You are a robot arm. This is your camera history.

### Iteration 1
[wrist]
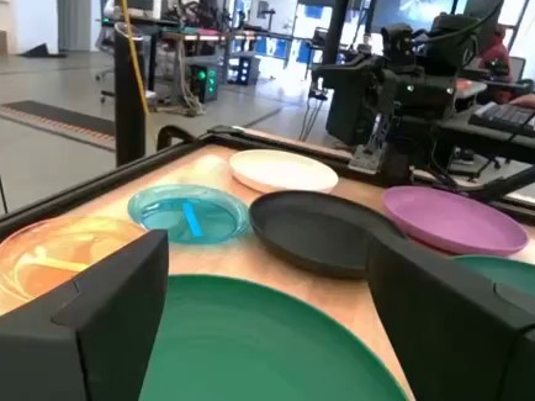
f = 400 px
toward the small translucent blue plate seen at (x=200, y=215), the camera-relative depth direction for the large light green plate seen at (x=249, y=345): farther
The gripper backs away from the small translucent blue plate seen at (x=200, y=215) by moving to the right.
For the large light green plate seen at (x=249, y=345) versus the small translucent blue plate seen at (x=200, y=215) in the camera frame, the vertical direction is down.

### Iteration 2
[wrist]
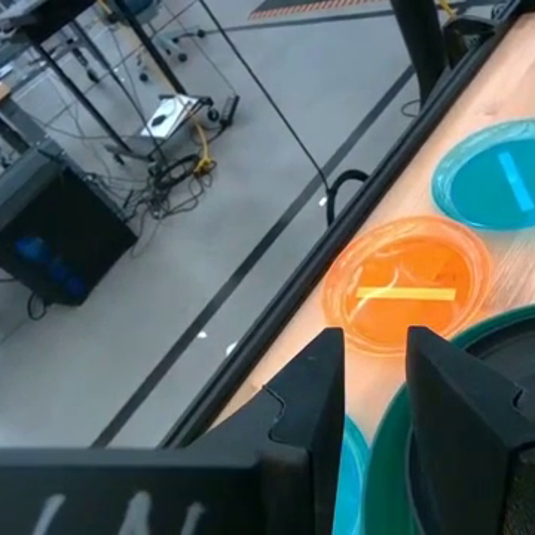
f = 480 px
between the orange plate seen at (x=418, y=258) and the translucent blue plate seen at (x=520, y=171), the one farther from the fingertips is the translucent blue plate.
